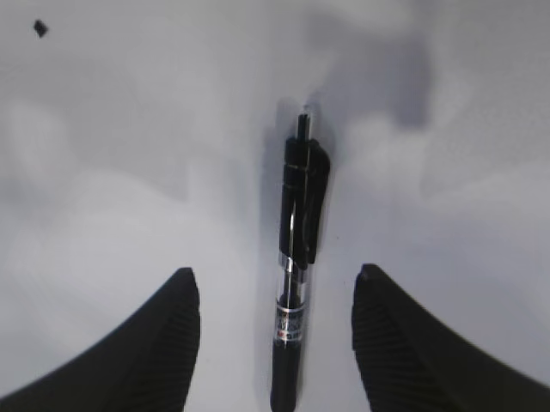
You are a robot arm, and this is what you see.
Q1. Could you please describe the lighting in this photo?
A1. The lighting is rather dim and soft, with blurry shadows on the pale surface.

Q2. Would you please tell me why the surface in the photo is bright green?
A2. It isn't green; it's a pale greyish white.

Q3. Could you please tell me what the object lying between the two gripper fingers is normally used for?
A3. It is normally used for writing or drawing.

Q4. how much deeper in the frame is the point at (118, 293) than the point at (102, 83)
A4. My estimate is 3.5 centimetres.

